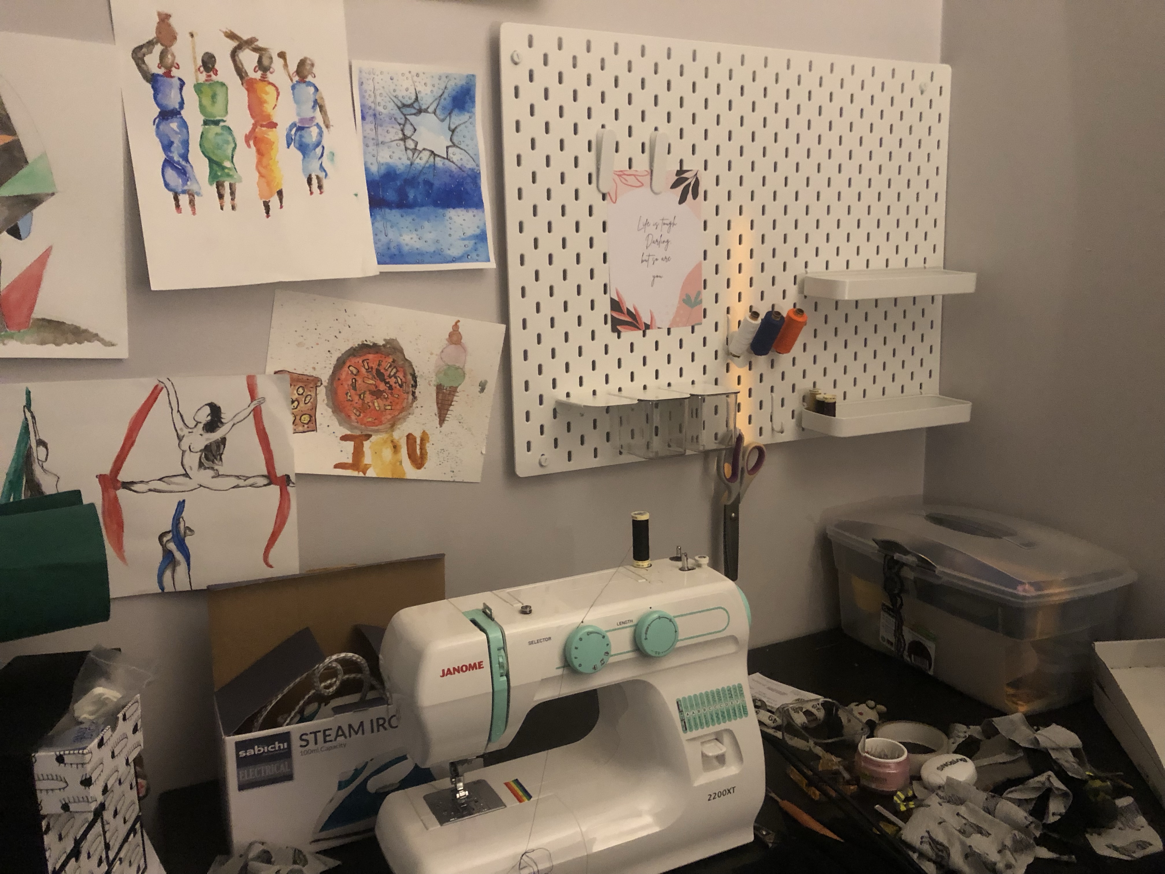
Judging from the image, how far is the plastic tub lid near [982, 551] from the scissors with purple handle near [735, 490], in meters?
0.311 m
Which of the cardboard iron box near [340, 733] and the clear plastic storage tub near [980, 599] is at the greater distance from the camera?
the clear plastic storage tub
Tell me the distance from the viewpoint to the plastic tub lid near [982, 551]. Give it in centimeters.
159.7 cm
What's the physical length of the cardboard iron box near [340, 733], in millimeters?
286 mm
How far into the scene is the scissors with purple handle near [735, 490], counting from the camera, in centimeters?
168.1 cm
